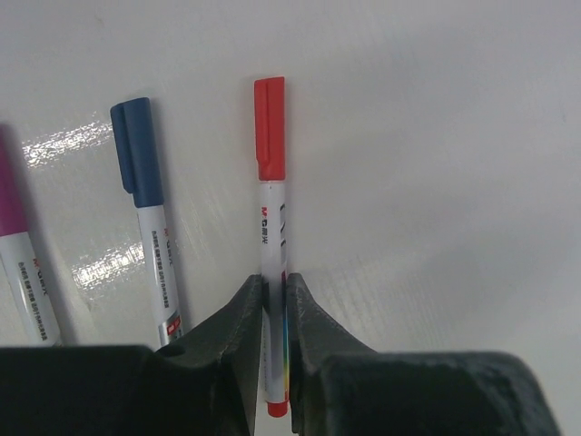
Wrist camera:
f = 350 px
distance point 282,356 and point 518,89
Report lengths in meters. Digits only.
0.160
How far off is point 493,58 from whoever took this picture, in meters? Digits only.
0.158
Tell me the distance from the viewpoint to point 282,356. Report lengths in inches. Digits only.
5.6
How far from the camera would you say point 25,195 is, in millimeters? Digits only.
134
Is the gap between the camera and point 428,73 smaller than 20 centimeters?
Yes.
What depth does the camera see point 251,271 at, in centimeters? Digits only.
15.0
